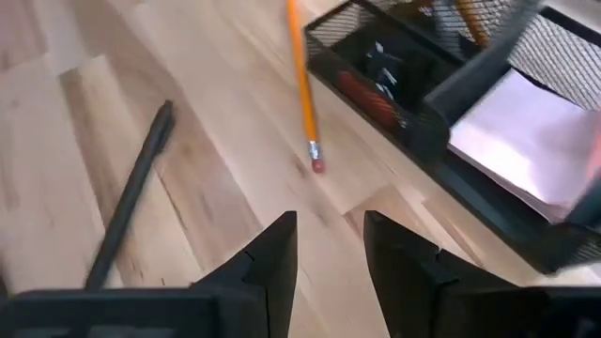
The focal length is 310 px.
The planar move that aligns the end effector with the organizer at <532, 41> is thirteen centimetres right and six centimetres up.
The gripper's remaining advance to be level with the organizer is eleven centimetres.
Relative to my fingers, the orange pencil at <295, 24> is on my left.
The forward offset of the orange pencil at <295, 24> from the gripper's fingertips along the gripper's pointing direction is nineteen centimetres.
